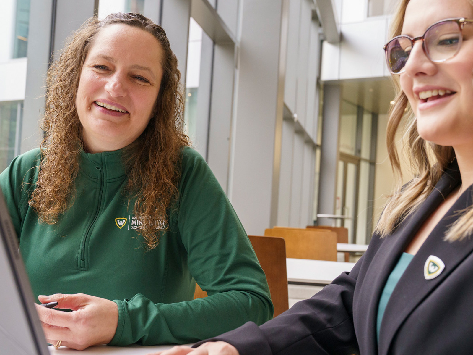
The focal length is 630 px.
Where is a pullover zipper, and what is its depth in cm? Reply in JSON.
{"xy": [90, 227], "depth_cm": 105.5}
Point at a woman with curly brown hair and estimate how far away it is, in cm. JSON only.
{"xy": [109, 210], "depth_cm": 106.7}
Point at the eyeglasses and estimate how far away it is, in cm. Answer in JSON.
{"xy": [431, 43], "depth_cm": 78.4}
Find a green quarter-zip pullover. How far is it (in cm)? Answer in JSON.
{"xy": [117, 254], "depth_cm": 103.2}
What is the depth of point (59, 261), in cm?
102.9
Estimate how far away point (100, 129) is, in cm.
108.8
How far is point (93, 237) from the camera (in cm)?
103.8
